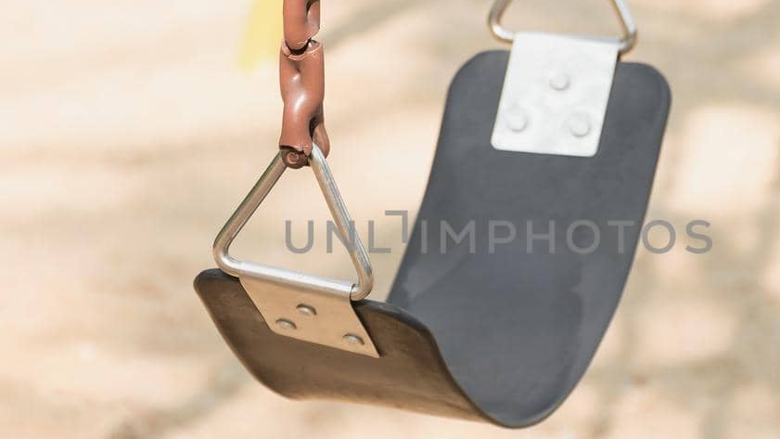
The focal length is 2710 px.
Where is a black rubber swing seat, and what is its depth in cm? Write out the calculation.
Position in the image: (490, 278)
Opposite edges: (281, 394), (668, 109)
Size in the image = sqrt((668 - 281)^2 + (394 - 109)^2) = 481 px
True size ≈ 30.9 cm
Depth = focal length * true size / size in the image = 2710 * 30.9 / 481 = 174.1 cm
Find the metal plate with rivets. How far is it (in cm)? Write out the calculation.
Position in the image: (311, 316)
Opposite edges: (240, 283), (377, 353)
Size in the image = sqrt((377 - 240)^2 + (353 - 283)^2) = 154 px
True size ≈ 7.9 cm
Depth = focal length * true size / size in the image = 2710 * 7.9 / 154 = 139.0 cm
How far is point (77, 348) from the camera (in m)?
2.186
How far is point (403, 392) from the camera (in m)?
1.447
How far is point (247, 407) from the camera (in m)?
2.115
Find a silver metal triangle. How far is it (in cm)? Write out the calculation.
Position in the image: (303, 290)
Opposite edges: (259, 180), (340, 348)
Size in the image = sqrt((340 - 259)^2 + (348 - 180)^2) = 187 px
True size ≈ 9.4 cm
Depth = focal length * true size / size in the image = 2710 * 9.4 / 187 = 136.2 cm
